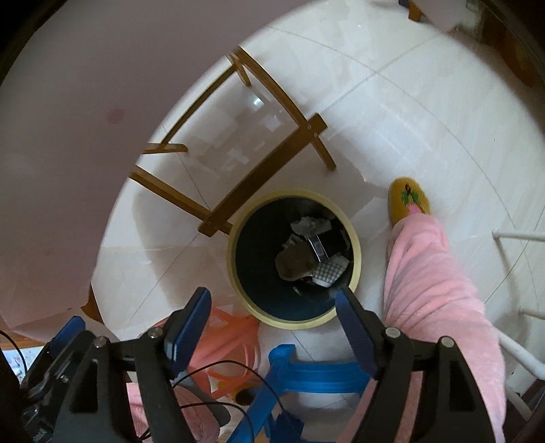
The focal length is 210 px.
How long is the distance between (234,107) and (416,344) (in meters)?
0.843

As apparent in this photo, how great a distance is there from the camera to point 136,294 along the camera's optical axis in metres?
0.900

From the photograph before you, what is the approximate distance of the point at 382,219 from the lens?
48.6cm

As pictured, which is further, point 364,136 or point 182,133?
point 182,133

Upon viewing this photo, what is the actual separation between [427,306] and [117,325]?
5.347ft

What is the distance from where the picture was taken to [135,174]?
1.202 ft

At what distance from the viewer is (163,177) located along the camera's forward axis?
2.695ft

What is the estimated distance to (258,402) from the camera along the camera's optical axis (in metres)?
0.343

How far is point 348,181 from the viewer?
0.522 meters

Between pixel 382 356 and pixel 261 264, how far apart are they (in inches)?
16.10

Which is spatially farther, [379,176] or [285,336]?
[285,336]

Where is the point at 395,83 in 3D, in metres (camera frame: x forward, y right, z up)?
(0.451, 0.392, 0.481)

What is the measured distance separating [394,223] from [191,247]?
26.19 inches

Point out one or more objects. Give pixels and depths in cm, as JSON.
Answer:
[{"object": "trash", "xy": [306, 253], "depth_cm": 49.5}, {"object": "blue plastic stool", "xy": [317, 371], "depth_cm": 40.5}, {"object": "pink-trousered leg", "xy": [436, 300], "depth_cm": 17.2}, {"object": "yellow slipper", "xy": [408, 198], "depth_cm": 40.8}]

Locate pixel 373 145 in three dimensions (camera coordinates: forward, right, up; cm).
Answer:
(49.3, 27.7, 24.4)

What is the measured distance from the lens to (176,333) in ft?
0.240

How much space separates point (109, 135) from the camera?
0.087m

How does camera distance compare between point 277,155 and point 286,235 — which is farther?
point 286,235
